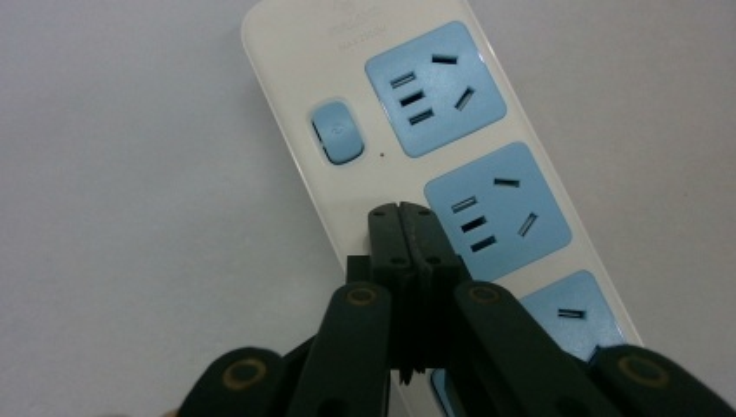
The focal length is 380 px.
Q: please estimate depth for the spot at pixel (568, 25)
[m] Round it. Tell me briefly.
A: Estimated at 0.15m.
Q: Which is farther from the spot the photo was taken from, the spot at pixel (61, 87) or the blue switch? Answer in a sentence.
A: That would be the spot at pixel (61, 87).
